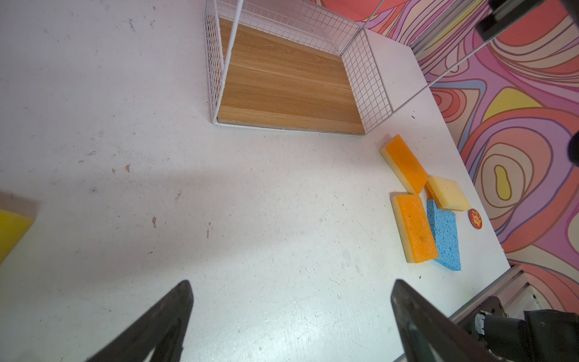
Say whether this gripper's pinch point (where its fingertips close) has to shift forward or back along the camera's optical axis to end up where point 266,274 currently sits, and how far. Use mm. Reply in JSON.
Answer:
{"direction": "forward", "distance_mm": 161}

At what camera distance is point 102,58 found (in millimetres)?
251

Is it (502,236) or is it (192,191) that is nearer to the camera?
(192,191)

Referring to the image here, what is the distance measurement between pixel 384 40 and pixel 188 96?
648 millimetres

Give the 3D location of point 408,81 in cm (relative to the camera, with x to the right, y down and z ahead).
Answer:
(35.8, -27.6, 62.3)

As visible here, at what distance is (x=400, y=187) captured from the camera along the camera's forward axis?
43.8cm

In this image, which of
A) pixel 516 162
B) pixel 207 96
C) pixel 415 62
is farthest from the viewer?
pixel 415 62

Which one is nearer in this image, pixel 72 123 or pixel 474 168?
pixel 72 123

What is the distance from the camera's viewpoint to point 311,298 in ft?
0.885

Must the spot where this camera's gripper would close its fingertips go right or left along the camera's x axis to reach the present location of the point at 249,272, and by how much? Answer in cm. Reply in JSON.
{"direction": "left", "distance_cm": 5.0}

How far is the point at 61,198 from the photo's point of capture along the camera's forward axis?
0.636 feet

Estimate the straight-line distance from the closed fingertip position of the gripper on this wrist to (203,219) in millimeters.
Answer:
183

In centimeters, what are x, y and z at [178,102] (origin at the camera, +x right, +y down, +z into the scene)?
(-15.5, -9.6, 27.6)

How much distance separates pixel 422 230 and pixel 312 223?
0.780ft

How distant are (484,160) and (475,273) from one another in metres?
0.346

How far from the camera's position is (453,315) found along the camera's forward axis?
15.01 inches

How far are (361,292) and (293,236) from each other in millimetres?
134

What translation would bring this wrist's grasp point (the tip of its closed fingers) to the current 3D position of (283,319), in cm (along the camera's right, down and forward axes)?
(-0.9, 11.0, 15.3)

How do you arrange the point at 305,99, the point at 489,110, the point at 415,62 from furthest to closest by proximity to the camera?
the point at 415,62 → the point at 489,110 → the point at 305,99

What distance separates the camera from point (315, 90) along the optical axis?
39.1 centimetres

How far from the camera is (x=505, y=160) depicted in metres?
0.576

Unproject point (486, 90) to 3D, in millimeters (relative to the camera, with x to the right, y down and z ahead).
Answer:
(583, -242, 604)

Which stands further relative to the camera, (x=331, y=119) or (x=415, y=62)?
(x=415, y=62)

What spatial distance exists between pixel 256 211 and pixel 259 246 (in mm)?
42

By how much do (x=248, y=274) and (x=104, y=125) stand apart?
0.232 m

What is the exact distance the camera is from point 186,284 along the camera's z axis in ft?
0.300

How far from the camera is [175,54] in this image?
298 mm
